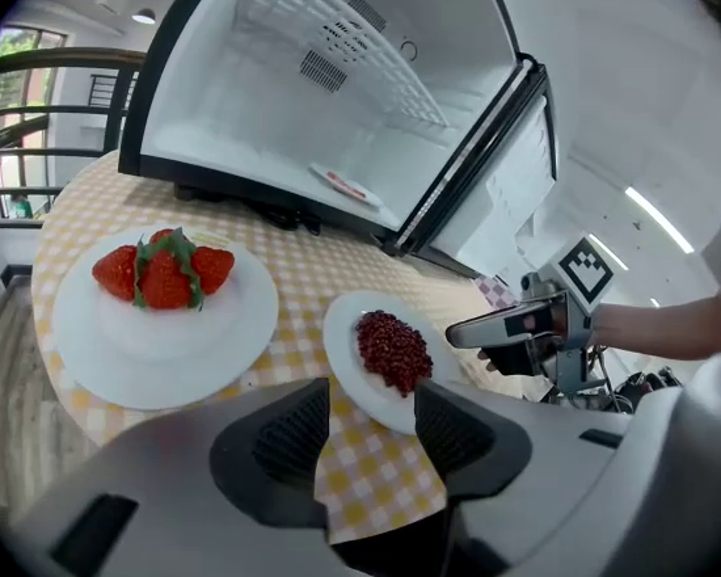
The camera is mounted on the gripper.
> Can you tell me which is farther away, the spot at (405, 352) or the spot at (277, 236)?
the spot at (277, 236)
> Is it the spot at (253, 424) or the spot at (468, 156) that's farther from the camera?
the spot at (468, 156)
> How far back from the lens is the spot at (264, 336) in cm?
12.3cm
> How much greater is the camera distance to the spot at (532, 325) than to the spot at (282, 388) in cm?
7.3cm
